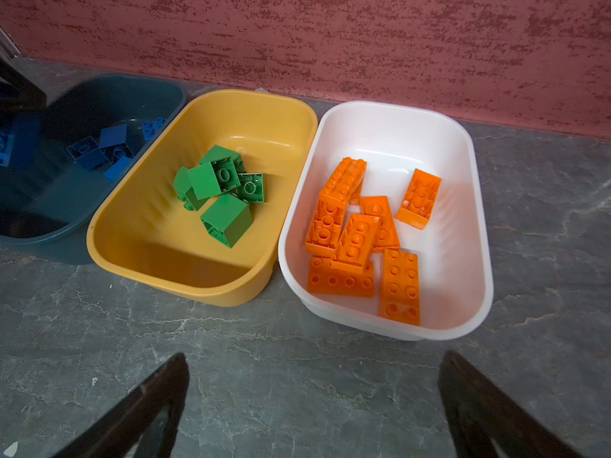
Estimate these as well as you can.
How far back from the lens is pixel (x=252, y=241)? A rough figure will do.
0.28 metres
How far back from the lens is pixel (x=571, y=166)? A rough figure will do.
0.33 metres
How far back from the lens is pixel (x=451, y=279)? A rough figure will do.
0.24 metres
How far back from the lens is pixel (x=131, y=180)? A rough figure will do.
0.25 metres
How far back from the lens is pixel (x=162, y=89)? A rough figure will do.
0.35 metres
